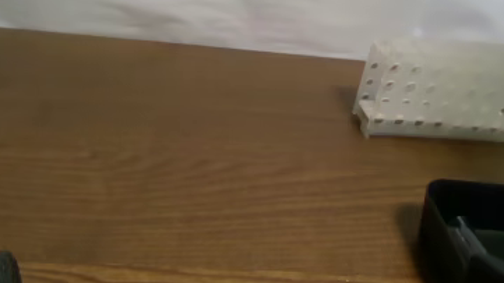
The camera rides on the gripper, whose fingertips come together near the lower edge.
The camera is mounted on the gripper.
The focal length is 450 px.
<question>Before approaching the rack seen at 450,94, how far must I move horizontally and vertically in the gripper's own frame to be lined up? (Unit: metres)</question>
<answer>The gripper should go 0.205 m right and 0.110 m down.</answer>
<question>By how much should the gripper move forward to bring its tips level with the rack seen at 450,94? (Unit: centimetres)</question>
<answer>Estimated 35.5 cm.</answer>
